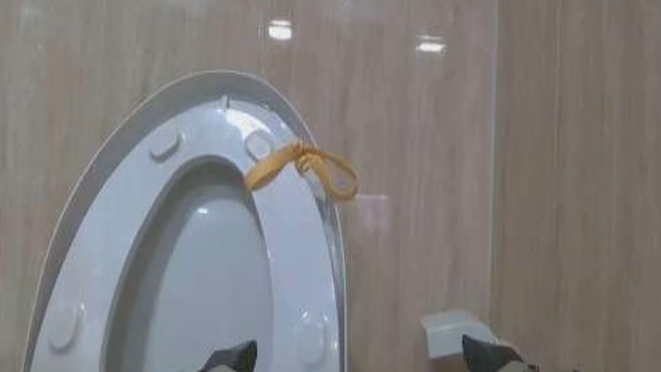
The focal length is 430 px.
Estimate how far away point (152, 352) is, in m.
0.556
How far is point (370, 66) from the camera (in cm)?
70.9
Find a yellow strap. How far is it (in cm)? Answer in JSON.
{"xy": [308, 158], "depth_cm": 54.9}
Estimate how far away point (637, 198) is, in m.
0.351
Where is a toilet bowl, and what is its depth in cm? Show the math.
Location: (176, 264)
Opposite edges: (36, 301), (343, 301)
Size in the image = 343 - 36 = 307 px
Real size ≈ 37.5 cm
Distance from the camera = focal length × real size / size in the image = 430 × 37.5 / 307 = 52.5 cm
